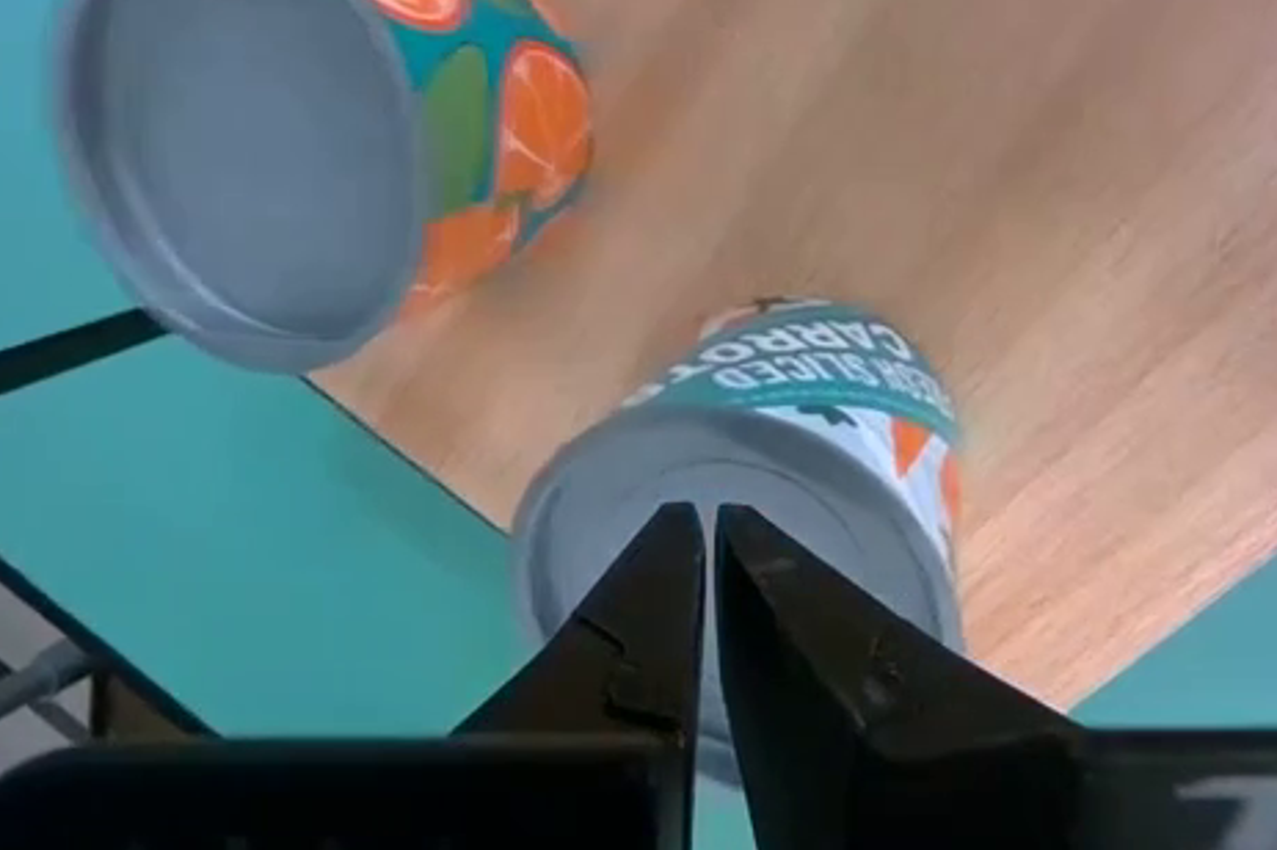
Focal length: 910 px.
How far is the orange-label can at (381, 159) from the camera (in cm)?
13.9
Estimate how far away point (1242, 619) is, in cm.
20.1
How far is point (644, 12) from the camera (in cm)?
15.5
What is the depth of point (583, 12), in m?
0.158
